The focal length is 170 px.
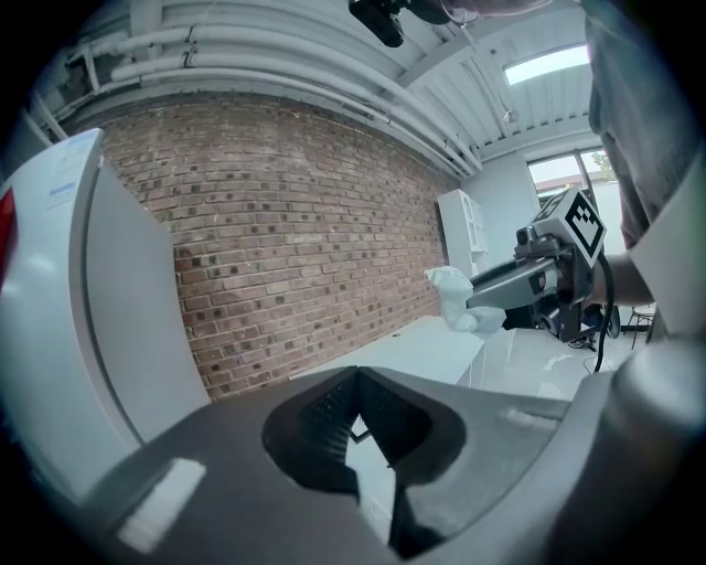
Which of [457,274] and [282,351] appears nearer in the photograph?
[457,274]

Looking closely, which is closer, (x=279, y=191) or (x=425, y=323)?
(x=279, y=191)

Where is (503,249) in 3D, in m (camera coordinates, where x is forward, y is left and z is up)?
(1.977, -2.233, 0.487)

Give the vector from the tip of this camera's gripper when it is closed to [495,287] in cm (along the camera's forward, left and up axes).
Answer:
(0.9, -11.5, 4.9)

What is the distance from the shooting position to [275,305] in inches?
29.53

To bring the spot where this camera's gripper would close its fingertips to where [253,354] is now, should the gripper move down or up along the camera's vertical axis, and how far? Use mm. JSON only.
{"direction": "down", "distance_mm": 288}

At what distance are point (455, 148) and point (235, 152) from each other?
2.282 metres

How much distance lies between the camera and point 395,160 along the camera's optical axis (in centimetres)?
133.5

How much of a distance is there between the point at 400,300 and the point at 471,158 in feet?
7.134

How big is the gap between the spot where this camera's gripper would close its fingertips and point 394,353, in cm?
87.1

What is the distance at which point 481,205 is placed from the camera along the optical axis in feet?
6.953

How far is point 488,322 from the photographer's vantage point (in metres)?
0.127

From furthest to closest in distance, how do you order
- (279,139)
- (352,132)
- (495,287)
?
(352,132)
(279,139)
(495,287)

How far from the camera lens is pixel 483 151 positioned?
1798 millimetres

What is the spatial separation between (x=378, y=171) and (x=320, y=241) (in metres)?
0.830

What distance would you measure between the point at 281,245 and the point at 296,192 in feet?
1.039

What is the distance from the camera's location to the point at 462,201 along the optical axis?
143.3 centimetres

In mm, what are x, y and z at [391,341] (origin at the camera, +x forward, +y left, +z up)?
(1034, -236, -387)

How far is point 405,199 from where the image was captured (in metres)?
1.366

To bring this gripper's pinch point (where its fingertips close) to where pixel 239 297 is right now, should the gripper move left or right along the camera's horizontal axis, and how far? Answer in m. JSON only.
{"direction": "left", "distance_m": 0.526}

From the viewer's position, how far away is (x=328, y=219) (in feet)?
3.052

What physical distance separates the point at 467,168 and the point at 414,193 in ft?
4.592

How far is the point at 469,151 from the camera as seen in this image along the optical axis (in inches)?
59.86

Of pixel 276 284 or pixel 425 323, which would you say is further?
pixel 425 323

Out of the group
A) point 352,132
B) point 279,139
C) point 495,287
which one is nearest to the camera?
point 495,287

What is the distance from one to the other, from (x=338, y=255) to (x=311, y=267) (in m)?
0.182

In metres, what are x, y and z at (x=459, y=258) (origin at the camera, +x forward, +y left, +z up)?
(1.549, -1.086, 0.245)
